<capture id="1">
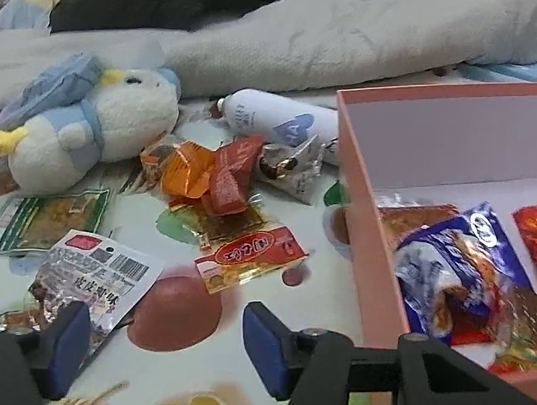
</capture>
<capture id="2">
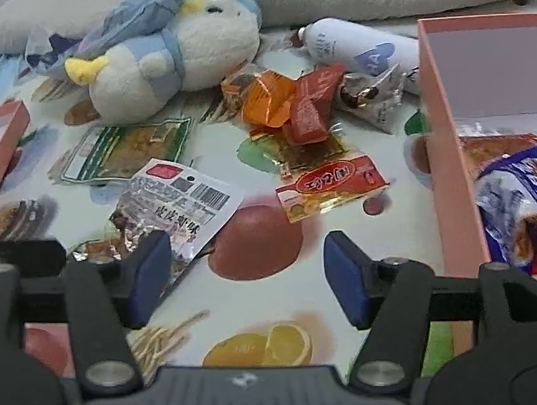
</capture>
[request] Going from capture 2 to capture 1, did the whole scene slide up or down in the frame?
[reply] down
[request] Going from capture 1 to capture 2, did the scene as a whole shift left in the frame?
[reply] no
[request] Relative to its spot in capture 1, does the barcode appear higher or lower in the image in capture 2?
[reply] higher
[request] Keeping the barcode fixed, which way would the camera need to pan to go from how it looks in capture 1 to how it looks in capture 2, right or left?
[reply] left
